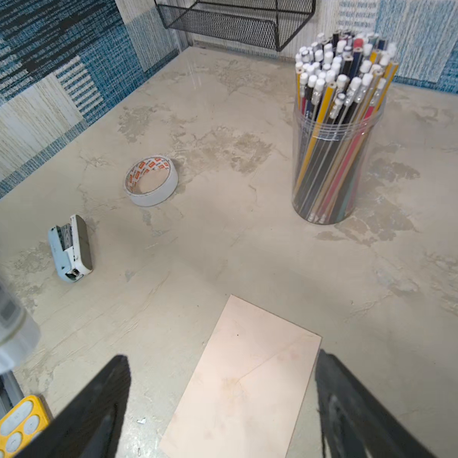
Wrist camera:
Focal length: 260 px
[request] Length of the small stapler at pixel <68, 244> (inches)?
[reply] It comes to about 3.6 in.
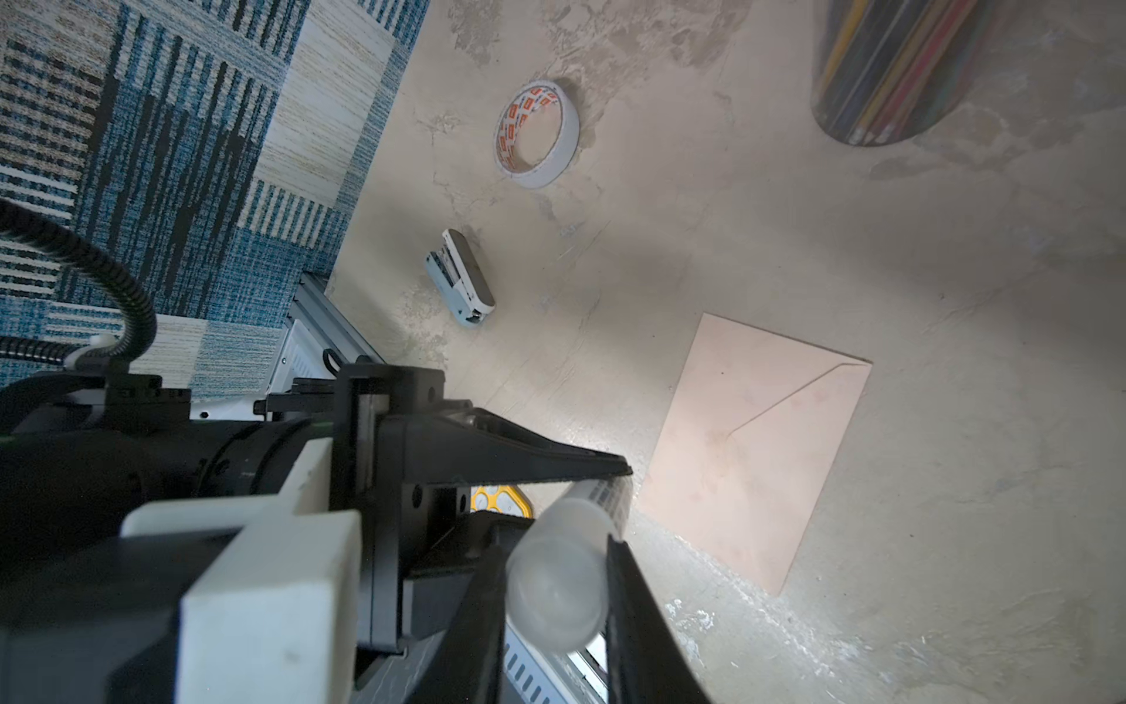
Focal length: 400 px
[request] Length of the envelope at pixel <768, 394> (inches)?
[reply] It comes to about 6.3 in.
